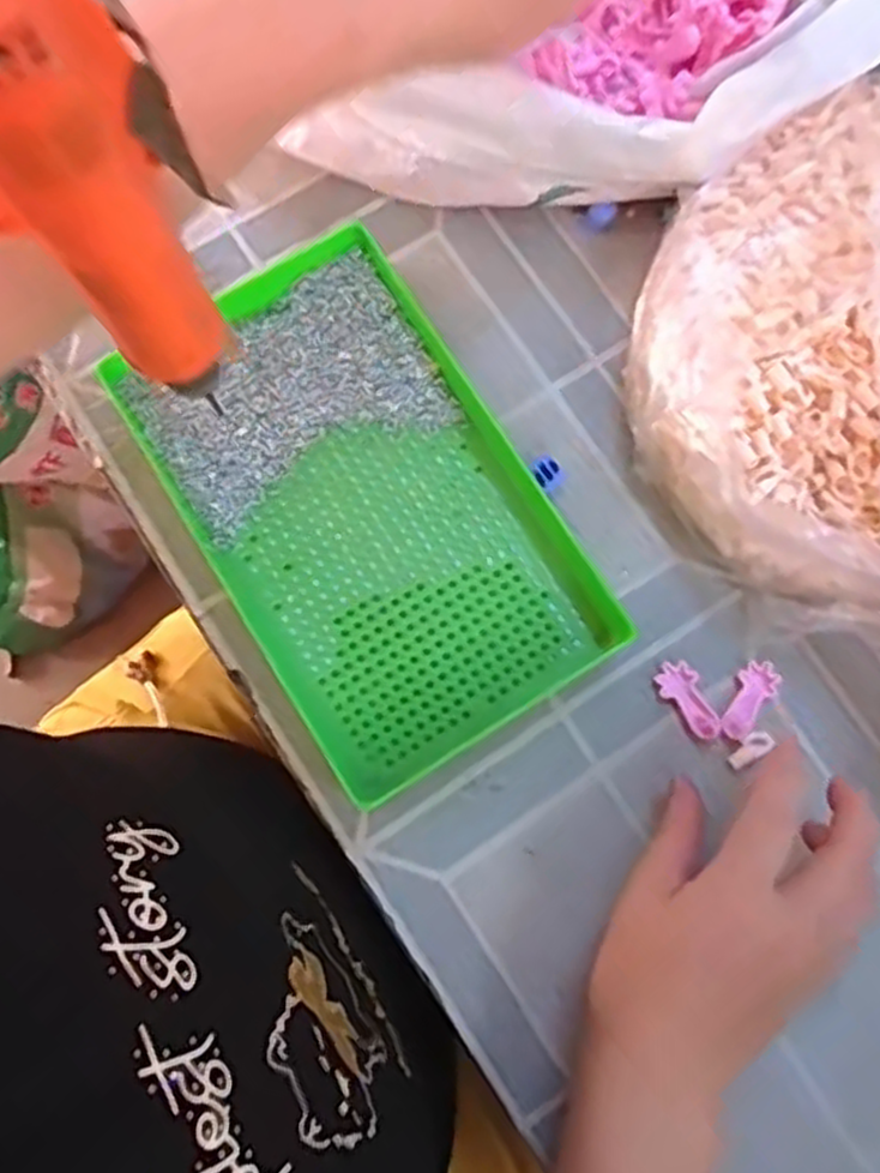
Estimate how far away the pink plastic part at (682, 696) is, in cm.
42.2
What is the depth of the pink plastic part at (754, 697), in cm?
42.2
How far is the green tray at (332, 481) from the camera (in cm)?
42.3
